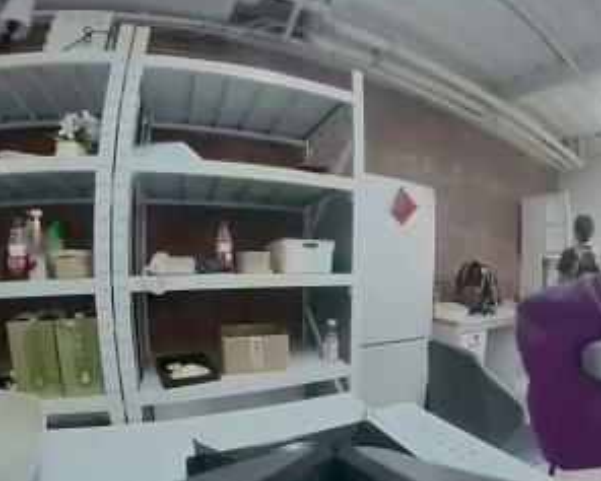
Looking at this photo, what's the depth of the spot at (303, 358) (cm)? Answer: It's roughly 143.6 cm from the lens.
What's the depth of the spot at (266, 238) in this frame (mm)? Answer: I'd estimate 1892 mm.
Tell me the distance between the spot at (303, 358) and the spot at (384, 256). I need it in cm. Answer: It's about 65.3 cm.
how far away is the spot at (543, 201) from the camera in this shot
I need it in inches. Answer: It's roughly 113.1 in from the lens.
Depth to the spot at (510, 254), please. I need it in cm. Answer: 296.8 cm.
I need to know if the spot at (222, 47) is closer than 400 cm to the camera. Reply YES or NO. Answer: YES
